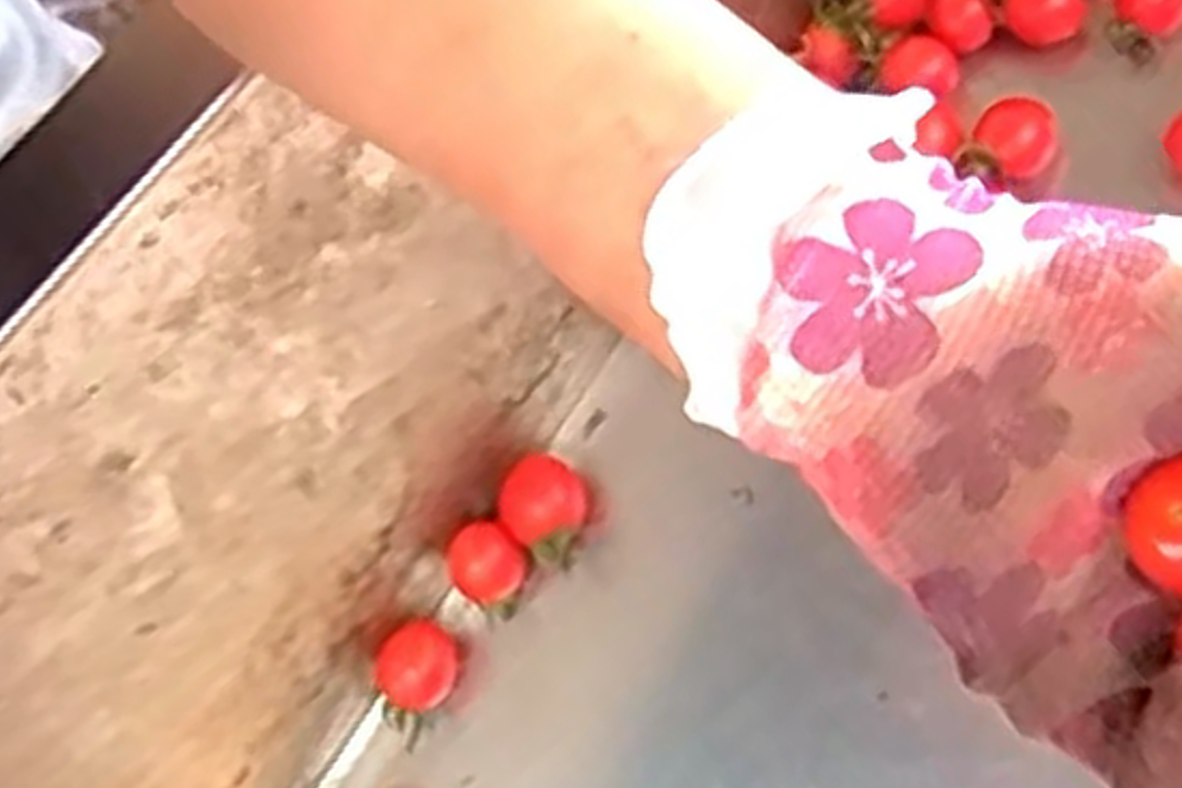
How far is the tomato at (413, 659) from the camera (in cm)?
52.9
